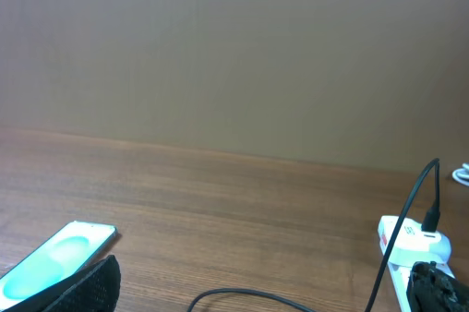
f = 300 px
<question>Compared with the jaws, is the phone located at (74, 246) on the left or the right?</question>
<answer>left</answer>
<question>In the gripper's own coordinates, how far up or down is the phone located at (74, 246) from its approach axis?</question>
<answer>down 16.1 cm</answer>
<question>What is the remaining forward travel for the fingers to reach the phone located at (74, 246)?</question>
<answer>around 20.5 cm</answer>
